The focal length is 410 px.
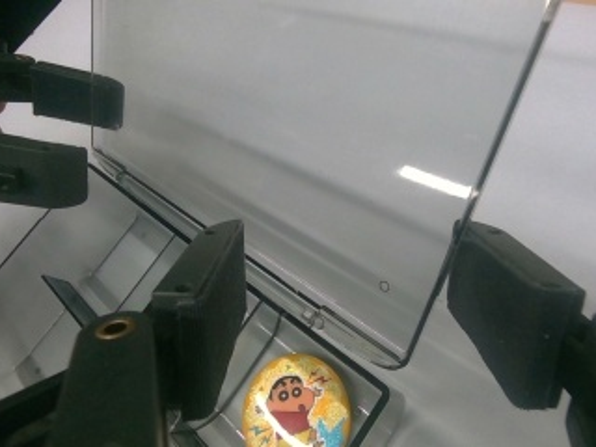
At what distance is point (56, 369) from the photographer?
8.29 inches

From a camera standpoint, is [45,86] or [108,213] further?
[108,213]

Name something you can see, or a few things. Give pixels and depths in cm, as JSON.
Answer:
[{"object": "round cartoon badge", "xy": [295, 406], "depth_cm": 14.9}]

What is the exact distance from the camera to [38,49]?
0.393 metres

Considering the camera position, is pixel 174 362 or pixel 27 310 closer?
pixel 174 362

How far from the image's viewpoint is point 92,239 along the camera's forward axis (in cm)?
24.7

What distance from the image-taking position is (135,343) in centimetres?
6.1

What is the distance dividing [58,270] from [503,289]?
251 millimetres

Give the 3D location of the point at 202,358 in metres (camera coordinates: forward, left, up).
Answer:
(0.069, 0.016, -0.023)

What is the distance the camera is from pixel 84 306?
21.1 cm

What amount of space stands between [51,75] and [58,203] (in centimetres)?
8.4

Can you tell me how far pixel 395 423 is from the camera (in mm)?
143

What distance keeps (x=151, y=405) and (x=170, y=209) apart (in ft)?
0.413

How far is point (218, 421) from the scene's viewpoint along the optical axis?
0.165 metres

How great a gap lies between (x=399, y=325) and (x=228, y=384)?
76 millimetres

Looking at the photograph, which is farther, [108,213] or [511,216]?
[108,213]

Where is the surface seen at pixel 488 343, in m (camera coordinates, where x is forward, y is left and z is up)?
(0.081, -0.039, -0.025)

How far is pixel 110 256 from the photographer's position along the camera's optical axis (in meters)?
0.233
